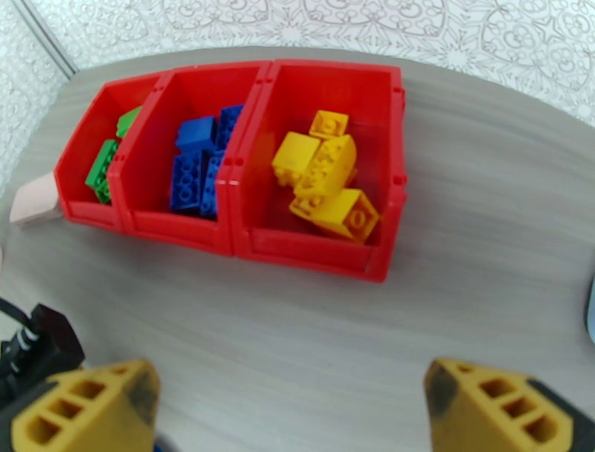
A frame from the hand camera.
If something were placed exactly halfway between the green brick at (96, 176) and the yellow lego at (298, 148), would it appear to the left of the green brick at (96, 176)?
Answer:
no
If a pan meant to centre the green brick at (96, 176) went the right way but far too far, which edge of the view would the green brick at (96, 176) drift toward, left or right?
Answer:
right
